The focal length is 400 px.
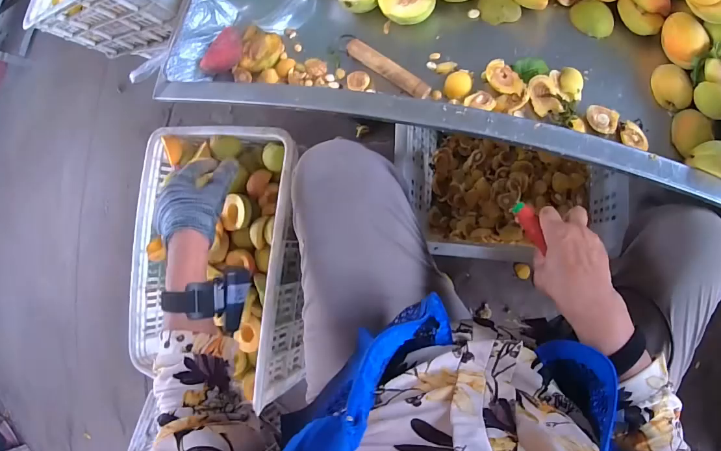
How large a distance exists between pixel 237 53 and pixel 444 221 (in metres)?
0.487

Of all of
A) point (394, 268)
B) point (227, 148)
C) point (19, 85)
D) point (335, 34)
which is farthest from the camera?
point (19, 85)

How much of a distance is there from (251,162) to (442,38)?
41.3 cm

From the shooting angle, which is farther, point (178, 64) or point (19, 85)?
point (19, 85)

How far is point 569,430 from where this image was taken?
0.243 m

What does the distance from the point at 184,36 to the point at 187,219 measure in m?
0.295

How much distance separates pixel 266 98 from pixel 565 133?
1.092 feet

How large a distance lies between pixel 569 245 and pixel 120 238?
1257mm

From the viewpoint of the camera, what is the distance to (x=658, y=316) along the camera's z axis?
313 millimetres

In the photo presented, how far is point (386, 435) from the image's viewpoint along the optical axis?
0.227 m

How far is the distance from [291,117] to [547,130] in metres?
0.715

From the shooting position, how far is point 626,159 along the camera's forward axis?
1.050 ft

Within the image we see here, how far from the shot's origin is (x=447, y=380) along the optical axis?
0.294 metres

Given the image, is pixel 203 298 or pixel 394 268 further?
pixel 394 268

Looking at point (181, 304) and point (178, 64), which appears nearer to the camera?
point (181, 304)

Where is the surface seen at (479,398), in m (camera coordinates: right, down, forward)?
(0.088, 0.126, 0.265)

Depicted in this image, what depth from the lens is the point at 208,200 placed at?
0.390 m

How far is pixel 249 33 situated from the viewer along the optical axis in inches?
19.65

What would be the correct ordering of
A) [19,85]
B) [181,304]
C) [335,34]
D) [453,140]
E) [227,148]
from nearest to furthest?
[181,304], [335,34], [227,148], [453,140], [19,85]

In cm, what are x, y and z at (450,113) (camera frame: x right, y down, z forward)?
(8.9, -11.1, 37.8)

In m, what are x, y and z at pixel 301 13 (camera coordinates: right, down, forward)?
(-0.079, -0.295, 0.496)

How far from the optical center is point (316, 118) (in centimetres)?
93.5

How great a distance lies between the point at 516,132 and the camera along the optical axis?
1.171 ft
